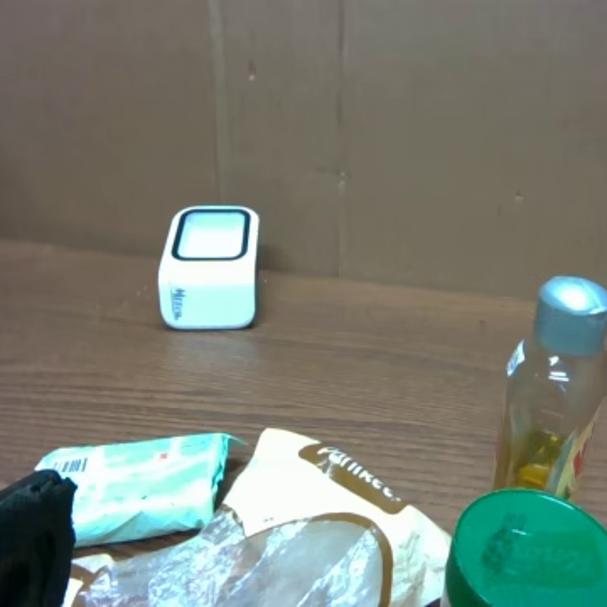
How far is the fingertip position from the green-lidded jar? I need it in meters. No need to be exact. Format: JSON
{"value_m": 0.14}
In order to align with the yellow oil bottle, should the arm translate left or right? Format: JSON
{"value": "right"}
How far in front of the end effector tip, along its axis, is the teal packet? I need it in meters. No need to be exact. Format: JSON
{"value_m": 0.17}
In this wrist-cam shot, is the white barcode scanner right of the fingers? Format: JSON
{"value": false}
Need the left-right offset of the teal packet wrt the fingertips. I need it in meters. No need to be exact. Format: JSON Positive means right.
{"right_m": -0.13}
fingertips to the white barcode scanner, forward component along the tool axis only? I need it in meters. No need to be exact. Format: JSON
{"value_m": 0.41}
